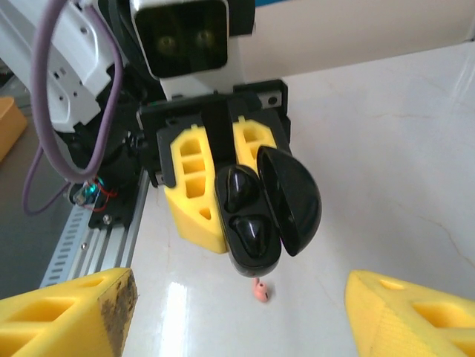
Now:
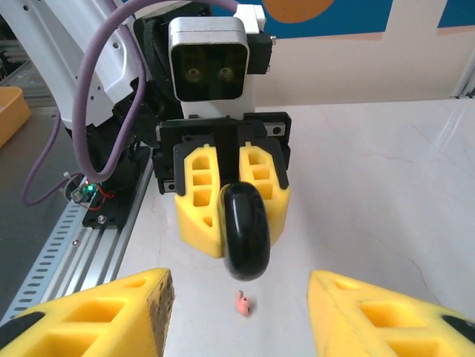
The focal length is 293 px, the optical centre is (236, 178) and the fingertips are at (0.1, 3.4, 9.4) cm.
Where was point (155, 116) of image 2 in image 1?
[138, 103]
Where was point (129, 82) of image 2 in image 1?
[105, 70]
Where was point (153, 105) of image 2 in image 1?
[135, 92]
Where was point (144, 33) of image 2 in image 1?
[109, 9]
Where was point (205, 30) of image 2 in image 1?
out of view
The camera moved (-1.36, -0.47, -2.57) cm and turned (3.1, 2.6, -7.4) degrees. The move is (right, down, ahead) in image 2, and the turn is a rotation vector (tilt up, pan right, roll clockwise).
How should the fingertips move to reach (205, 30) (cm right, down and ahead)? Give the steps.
Match in image 1: out of view, so can't triangulate
Depth ≈ 15.1 cm
Right of the camera = (x - centre x) × depth / focal length = (205 - 236) × 15.1 / 293 = -1.6 cm
Down from the camera = (y - centre y) × depth / focal length = (30 - 178) × 15.1 / 293 = -7.6 cm
Offset = (right, down, depth) - fingertips = (-1.6, -7.6, 15.1) - (0.1, 3.4, 9.4) = (-1.7, -11.0, 5.7) cm
Between the fingers? no
